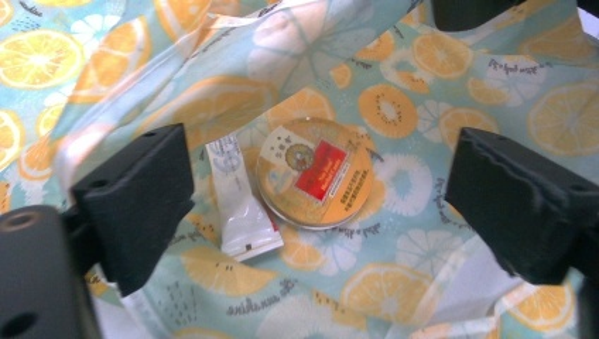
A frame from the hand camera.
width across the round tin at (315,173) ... 69 mm.
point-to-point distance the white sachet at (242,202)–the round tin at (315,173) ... 46 mm.
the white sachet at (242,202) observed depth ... 179 mm.
